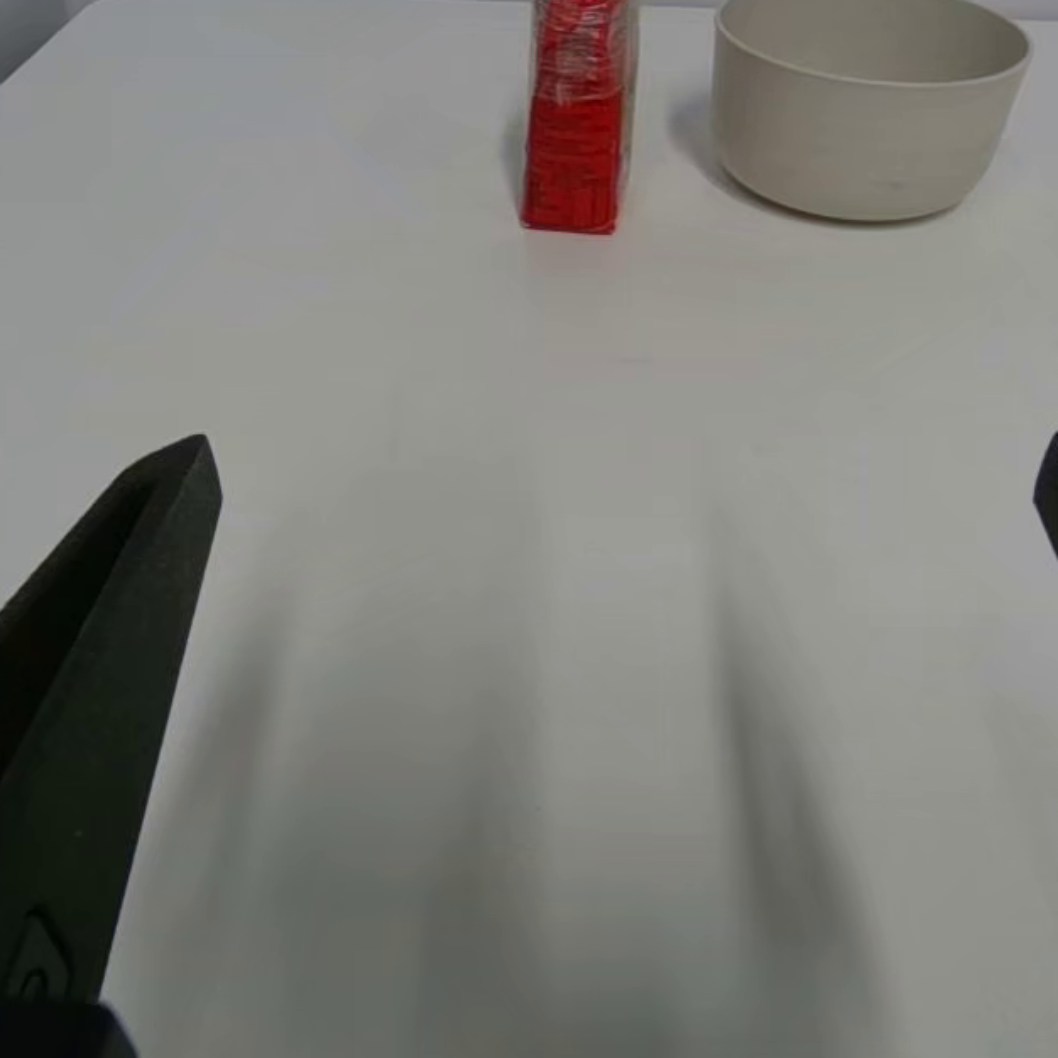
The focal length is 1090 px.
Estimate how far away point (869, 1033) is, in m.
0.179
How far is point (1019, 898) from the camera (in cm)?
19.9
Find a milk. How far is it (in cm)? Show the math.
Location: (578, 85)
Edges: (529, 80), (632, 87)
Span in pixels = sqrt((632 - 529)^2 + (87 - 80)^2) = 103 px
Actual span ≈ 3.3 cm
Distance from the camera = focal length * actual span / span in pixels = 1090 * 3.3 / 103 = 34.9 cm
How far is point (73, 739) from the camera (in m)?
0.083
